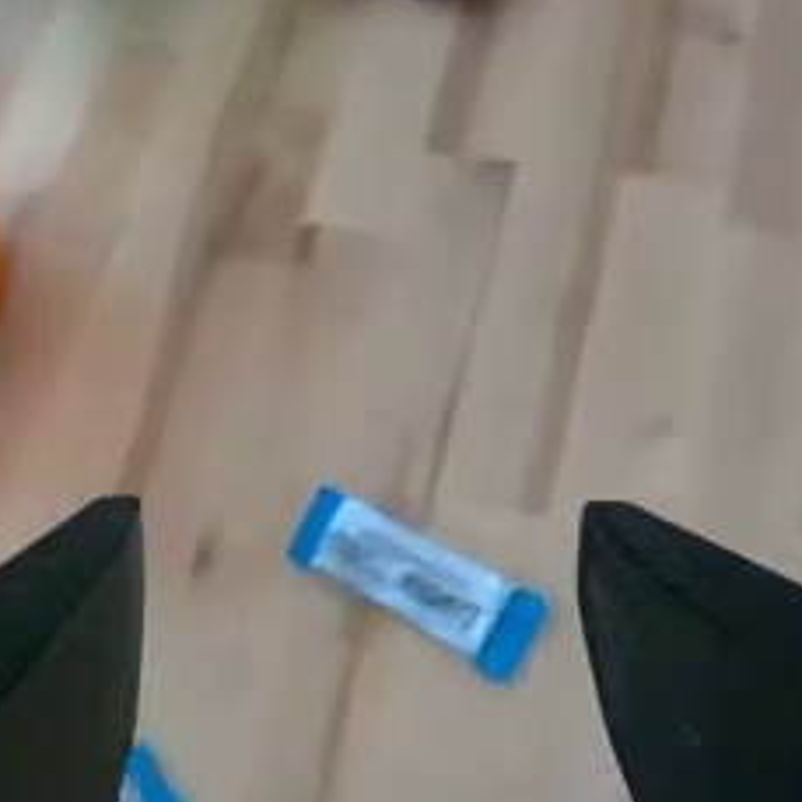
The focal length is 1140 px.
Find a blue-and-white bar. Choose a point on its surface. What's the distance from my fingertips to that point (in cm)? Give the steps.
Where the fingertips would meet: at (368, 548), depth ≈ 11.0 cm
Blue-and-white bar: at (418, 583), depth ≈ 41.4 cm
Ahead = object depth − fingertip depth = 41.4 − 11.0 = 30.4 cm
Right of the fingertips ≈ 4.7 cm
Down from the fingertips ≈ 6.6 cm
Total distance = √(ahead² + right² + down²) = √(30.4² + 4.7² + 6.6²) = 31.5 cm
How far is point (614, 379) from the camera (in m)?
0.440
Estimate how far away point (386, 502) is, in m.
0.443
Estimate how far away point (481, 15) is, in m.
0.534
